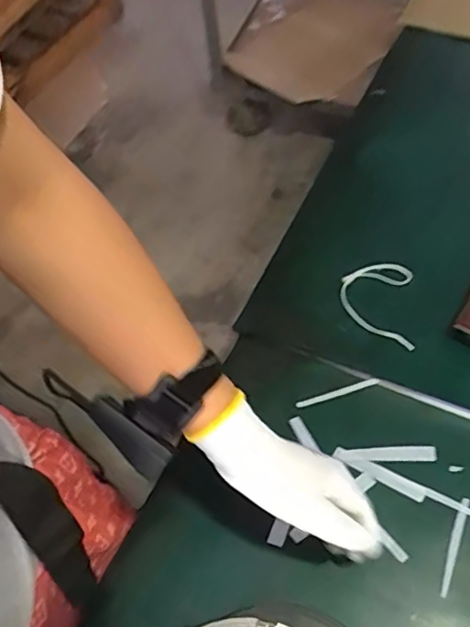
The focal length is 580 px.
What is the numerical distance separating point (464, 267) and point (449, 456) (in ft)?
0.809

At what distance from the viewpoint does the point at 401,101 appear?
1233mm

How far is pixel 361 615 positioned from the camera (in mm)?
486

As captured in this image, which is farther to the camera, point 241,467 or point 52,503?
point 241,467

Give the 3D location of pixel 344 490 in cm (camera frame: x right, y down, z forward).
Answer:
(8.6, 13.8, 43.2)

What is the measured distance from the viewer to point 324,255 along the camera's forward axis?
722 millimetres

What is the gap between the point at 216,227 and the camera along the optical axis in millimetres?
2009

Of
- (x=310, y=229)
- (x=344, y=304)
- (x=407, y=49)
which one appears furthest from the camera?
(x=407, y=49)

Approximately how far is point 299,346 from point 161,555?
263 millimetres

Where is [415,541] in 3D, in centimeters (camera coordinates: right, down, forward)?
(17.2, 21.7, 51.4)

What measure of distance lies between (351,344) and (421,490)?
18.1 centimetres

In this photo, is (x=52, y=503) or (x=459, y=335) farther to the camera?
(x=459, y=335)

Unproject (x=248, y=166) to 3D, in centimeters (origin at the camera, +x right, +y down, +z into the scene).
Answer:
(5.9, -49.7, 212.3)

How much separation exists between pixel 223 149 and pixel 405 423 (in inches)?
68.42

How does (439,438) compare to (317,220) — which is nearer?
(439,438)

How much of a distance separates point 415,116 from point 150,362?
104.6 centimetres

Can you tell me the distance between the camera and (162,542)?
1.788 feet

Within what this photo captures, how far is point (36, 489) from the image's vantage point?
13.77 inches

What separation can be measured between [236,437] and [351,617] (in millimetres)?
221

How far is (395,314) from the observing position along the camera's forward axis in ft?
2.138

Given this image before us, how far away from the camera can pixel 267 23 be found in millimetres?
2137

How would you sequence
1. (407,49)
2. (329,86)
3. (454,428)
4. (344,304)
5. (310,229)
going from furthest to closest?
(329,86), (407,49), (310,229), (344,304), (454,428)

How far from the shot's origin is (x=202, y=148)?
86.60 inches
